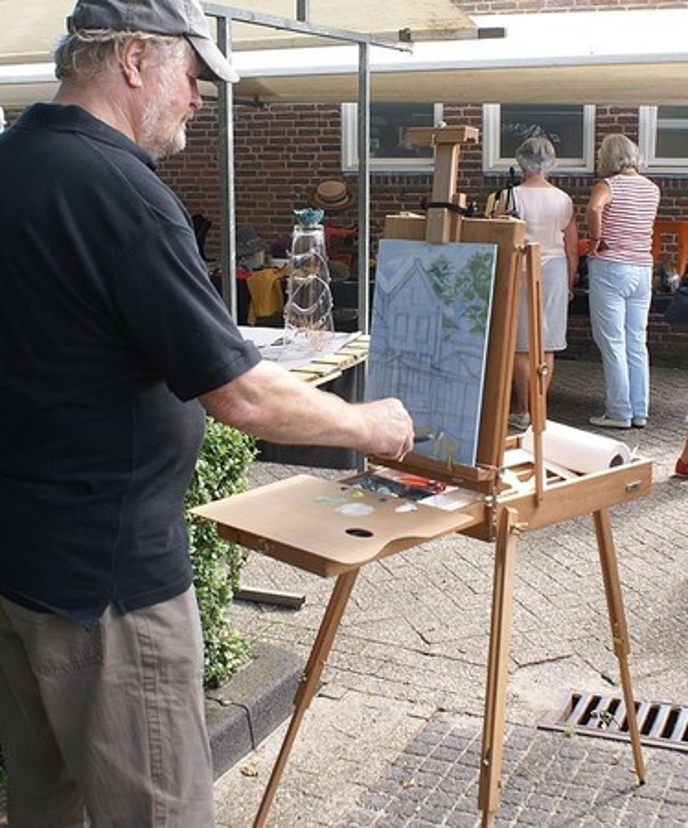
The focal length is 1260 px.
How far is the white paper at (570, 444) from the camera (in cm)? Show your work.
Edges: (524, 433), (629, 463)
Actual size ≈ 28.2 cm
Size in the image = √((629 − 524)² + (463 − 433)²) = 109 px
Depth = focal length × actual size ÷ size in the image = 1260 × 28.2 ÷ 109 = 326.0 cm
